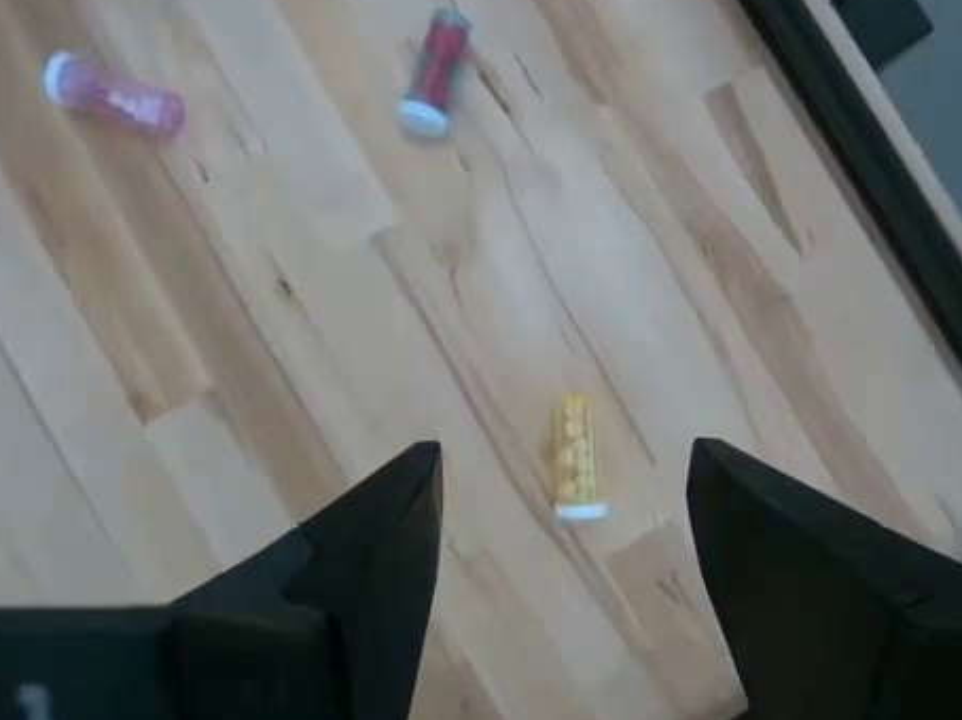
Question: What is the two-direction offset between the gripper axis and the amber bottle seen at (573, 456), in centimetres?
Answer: In the gripper frame, pointing the fingers straight at the amber bottle seen at (573, 456) calls for a shift of 2.6 centimetres right and 12.4 centimetres down.

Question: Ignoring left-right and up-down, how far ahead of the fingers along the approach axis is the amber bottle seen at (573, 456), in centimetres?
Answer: 22.7 centimetres.

